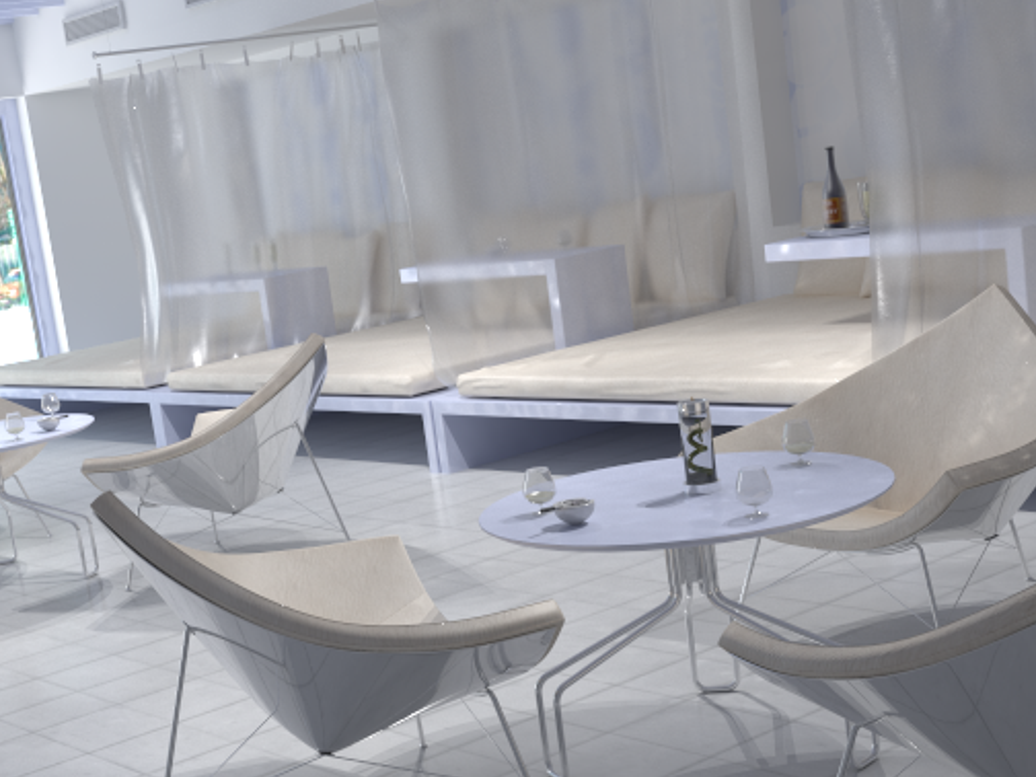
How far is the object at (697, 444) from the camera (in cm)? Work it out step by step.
Opposite edges: (692, 397), (701, 487)
Actual size: about 18.4 cm
Apparent size = sqrt((701 - 692)^2 + (487 - 397)^2) = 90 px
Focal length: about 1820 px
Depth = focal length * actual size / apparent size = 1820 * 18.4 / 90 = 372.1 cm
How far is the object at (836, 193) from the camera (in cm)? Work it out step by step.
Opposite edges: (834, 146), (834, 229)
Actual size: about 30.6 cm
Apparent size = 229 - 146 = 83 px
Depth = focal length * actual size / apparent size = 1820 * 30.6 / 83 = 671.0 cm
